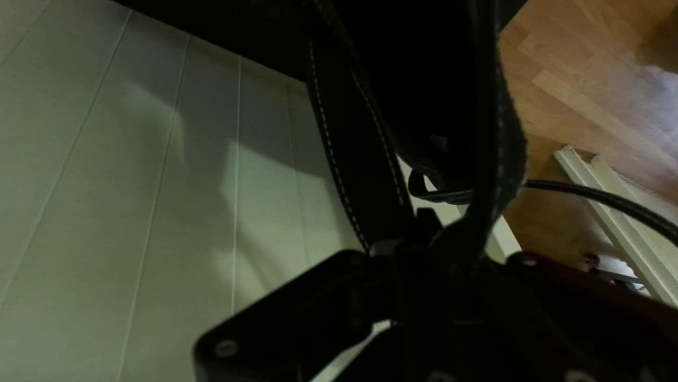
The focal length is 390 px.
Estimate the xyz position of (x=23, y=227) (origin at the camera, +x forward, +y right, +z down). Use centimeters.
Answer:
(31.1, -25.4, 2.8)

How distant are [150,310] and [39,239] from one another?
10.3 centimetres

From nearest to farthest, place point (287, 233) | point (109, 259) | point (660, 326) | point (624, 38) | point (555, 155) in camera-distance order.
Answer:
point (660, 326)
point (109, 259)
point (287, 233)
point (624, 38)
point (555, 155)

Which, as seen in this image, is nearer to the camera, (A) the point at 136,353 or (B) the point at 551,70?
(A) the point at 136,353

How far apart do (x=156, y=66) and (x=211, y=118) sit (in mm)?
104

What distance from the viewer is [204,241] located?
1.305 feet

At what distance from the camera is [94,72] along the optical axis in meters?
0.458

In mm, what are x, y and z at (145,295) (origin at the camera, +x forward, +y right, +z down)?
(332, -167, 88)

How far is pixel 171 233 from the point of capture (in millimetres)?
383

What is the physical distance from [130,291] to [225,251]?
99mm

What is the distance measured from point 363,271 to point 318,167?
18.89 inches

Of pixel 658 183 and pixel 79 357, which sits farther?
pixel 658 183

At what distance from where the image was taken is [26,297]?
284 millimetres

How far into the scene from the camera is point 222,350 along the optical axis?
0.083 metres

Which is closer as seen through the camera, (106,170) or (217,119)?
(106,170)

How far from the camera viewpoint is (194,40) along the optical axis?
61.7 centimetres

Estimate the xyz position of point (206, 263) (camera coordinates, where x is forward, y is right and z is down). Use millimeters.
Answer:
(383, -133, 70)

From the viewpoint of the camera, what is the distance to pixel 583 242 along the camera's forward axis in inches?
85.56

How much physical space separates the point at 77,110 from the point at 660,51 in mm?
1530

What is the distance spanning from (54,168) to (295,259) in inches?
9.81

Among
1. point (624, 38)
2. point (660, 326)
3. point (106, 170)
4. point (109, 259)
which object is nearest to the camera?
point (660, 326)

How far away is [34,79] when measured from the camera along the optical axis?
405 millimetres

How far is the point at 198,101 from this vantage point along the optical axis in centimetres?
53.1
